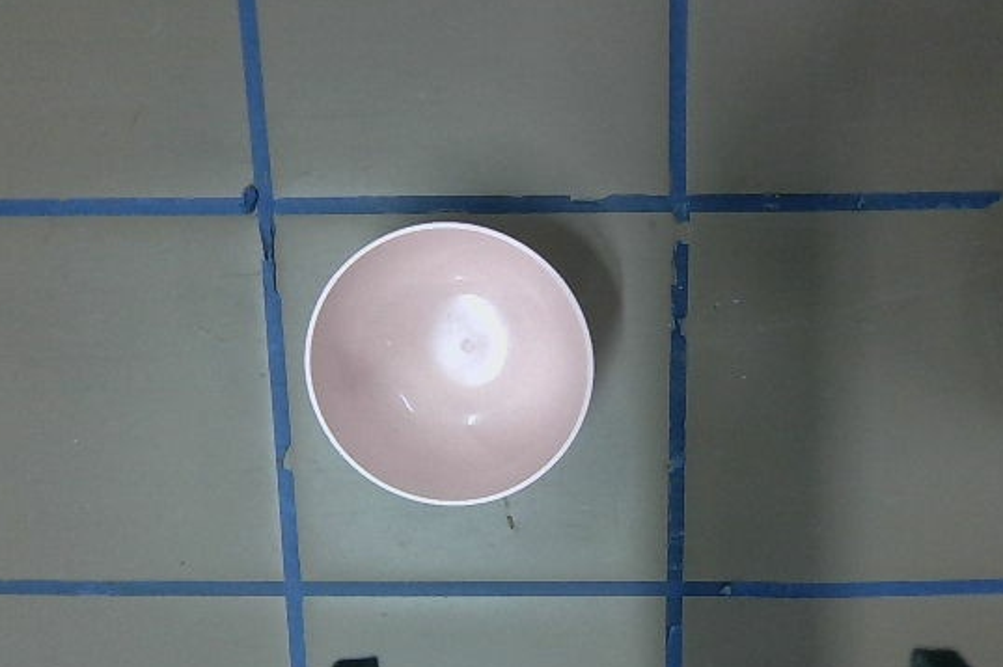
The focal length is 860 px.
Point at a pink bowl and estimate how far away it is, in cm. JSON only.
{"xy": [448, 341], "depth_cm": 50.7}
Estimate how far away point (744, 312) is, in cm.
50.9
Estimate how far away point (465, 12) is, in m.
0.479
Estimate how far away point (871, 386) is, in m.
0.517
